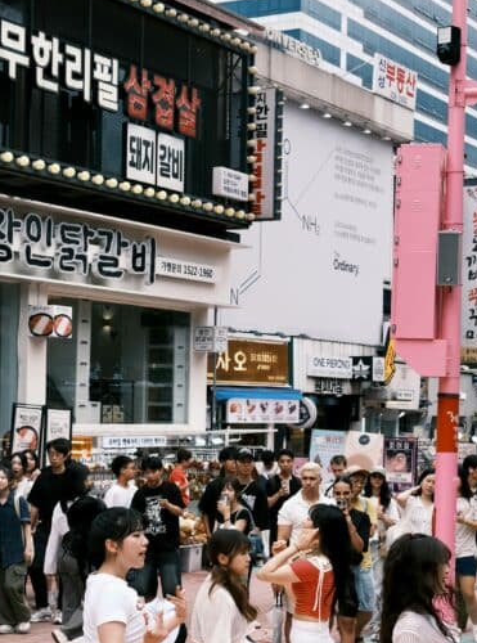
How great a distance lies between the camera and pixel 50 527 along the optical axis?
513 inches

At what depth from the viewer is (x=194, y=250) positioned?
23.2m

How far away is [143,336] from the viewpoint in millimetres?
23147

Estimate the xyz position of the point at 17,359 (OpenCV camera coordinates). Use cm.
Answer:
(-343, 59, 1946)

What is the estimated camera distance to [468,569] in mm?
12997

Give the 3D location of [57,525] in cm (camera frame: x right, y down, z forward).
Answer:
(-186, 209, 1282)

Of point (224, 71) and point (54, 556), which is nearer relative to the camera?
point (54, 556)

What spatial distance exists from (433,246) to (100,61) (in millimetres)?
11297

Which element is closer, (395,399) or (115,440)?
(115,440)

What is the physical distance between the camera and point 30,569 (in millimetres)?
14245

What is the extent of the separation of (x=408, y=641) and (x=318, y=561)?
6.44 ft

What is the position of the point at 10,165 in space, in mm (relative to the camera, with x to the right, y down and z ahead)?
(-3178, -2182, 17597)

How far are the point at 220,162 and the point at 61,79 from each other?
4.73 m

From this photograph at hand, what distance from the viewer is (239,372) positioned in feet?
93.9

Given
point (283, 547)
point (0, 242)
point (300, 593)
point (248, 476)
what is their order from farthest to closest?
point (0, 242), point (248, 476), point (283, 547), point (300, 593)

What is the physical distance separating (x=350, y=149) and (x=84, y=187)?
1734 centimetres

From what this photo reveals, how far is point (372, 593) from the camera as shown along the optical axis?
1228 centimetres

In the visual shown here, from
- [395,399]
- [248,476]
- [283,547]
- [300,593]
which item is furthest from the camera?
[395,399]

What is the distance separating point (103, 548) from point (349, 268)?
30211 mm

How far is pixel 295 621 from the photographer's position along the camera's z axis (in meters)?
7.45

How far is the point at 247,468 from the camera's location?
593 inches

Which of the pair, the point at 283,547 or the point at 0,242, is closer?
the point at 283,547

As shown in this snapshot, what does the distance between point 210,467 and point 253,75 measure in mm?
7673
